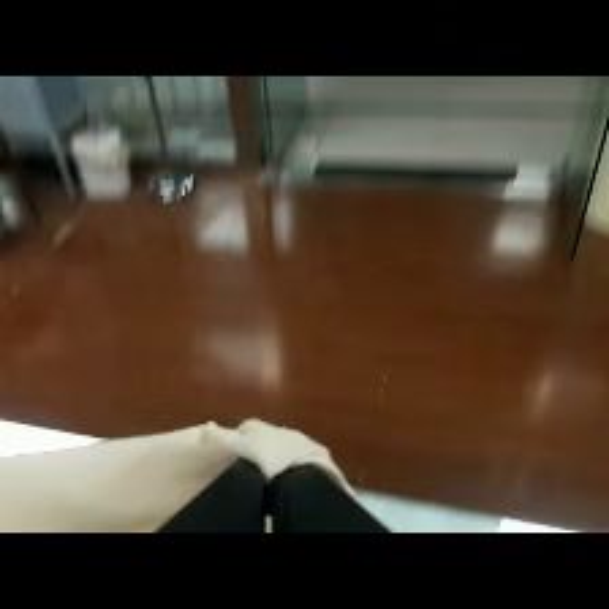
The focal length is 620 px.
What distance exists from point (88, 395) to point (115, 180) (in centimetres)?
129.6

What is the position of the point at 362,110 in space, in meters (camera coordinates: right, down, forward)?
(0.377, -0.871, 2.372)

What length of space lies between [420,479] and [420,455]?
0.166ft

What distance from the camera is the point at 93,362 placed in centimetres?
130.3

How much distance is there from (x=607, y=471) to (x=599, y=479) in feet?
0.072

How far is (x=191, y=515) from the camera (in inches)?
5.52

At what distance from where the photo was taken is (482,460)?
3.347ft

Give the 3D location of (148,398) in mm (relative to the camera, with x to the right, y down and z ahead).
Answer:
(-223, 114, 1201)

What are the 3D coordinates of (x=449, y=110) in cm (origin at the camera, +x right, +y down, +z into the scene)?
(67.9, -83.6, 227.8)

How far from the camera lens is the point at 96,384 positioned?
1.243m

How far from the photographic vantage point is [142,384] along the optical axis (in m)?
1.234

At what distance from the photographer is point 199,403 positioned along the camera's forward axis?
3.881 feet

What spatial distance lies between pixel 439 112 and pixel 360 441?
166.1 centimetres

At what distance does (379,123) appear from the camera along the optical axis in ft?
7.732

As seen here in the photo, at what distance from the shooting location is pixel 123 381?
4.080 feet

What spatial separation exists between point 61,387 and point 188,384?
258mm

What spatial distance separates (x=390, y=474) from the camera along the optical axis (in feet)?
3.313
